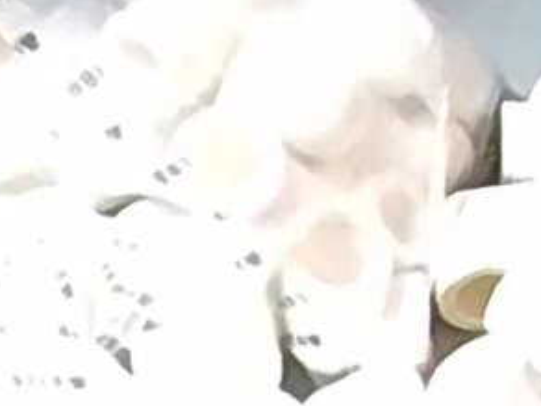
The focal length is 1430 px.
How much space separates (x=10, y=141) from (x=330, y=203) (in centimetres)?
12.5

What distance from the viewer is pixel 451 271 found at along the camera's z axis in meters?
0.506

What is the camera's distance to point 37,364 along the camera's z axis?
0.432 metres

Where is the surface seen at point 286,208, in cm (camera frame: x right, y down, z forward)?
(0.5, 0.2, 47.9)

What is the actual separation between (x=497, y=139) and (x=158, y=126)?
0.513 feet

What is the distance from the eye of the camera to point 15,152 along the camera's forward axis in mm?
530

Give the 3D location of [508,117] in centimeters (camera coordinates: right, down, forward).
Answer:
(9.4, -3.4, 56.2)

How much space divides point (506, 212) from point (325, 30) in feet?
0.314

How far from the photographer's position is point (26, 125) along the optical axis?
53.5 cm

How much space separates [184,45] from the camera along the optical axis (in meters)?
0.473

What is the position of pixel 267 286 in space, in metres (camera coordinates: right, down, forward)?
(-0.001, 0.028, 0.490)

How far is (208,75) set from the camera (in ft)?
1.547

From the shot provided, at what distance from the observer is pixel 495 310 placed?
498 mm

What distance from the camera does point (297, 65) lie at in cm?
49.2

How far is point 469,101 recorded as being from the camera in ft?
1.889
